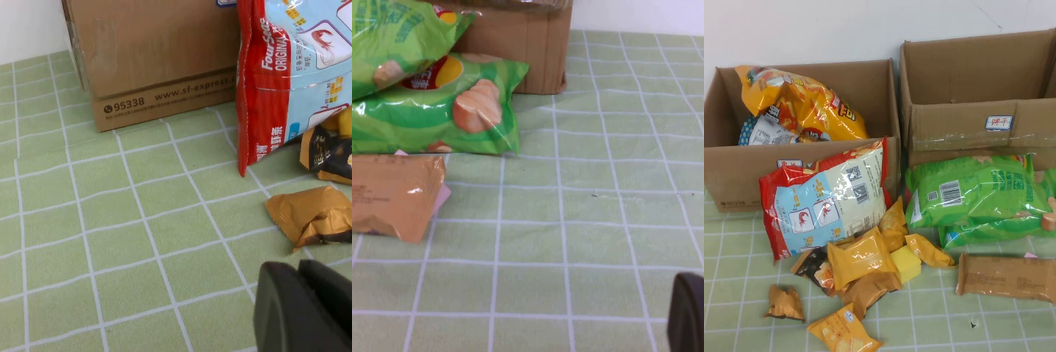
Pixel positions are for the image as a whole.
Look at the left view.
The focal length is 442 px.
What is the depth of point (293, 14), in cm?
31.7
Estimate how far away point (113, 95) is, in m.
0.42
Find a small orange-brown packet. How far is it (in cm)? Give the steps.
Position in the image: (314, 215)
Endpoints: (307, 190), (315, 243)
Apparent span = sqrt((315 - 307)**2 + (243 - 190)**2) = 54 px
True span ~ 3.7 cm
Depth = focal length * true span / apparent span = 442 * 3.7 / 54 = 30.3 cm
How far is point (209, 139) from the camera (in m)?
0.41
